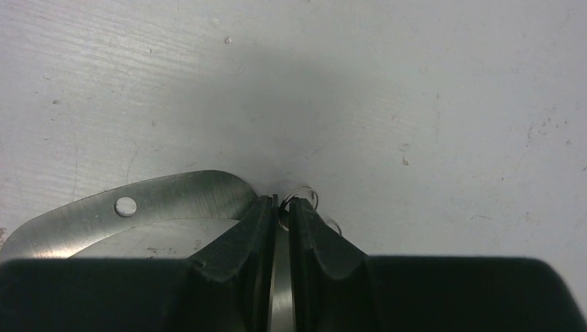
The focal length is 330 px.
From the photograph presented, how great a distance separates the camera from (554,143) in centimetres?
19.2

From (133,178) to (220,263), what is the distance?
0.087m

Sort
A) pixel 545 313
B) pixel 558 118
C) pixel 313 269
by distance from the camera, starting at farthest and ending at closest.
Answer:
pixel 558 118, pixel 313 269, pixel 545 313

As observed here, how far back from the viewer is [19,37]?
0.118 metres

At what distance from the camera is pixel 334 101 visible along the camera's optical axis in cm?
15.3

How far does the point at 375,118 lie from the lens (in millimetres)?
160

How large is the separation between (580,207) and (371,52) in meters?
0.177

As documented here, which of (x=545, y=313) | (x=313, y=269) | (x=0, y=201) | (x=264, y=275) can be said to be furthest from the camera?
(x=0, y=201)

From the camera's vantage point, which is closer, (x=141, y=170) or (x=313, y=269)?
(x=313, y=269)

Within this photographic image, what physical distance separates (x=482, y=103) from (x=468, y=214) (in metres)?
0.063

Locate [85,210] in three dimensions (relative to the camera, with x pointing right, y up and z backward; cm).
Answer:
(-8.9, -1.9, -13.7)

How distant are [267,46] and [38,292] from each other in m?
0.127

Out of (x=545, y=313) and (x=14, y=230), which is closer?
(x=545, y=313)

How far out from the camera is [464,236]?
191 millimetres

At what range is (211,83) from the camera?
13.8 centimetres

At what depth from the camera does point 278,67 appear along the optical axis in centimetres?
14.3

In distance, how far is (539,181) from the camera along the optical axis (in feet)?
0.644

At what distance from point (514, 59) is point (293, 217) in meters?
0.148

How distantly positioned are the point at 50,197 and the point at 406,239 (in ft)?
0.565

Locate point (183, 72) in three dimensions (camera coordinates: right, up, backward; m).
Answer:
(-0.046, 0.039, -0.134)

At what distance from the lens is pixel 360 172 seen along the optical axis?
0.542ft

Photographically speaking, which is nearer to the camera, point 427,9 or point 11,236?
point 11,236

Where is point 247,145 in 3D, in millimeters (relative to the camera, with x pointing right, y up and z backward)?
(-21, 9, -148)
